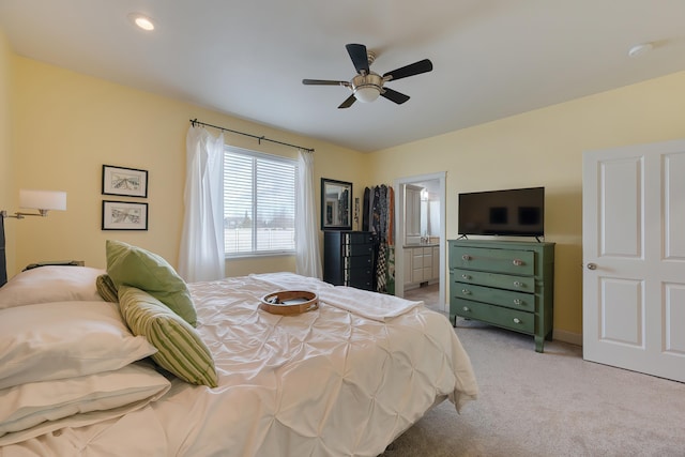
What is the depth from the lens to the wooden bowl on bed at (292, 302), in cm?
187.7
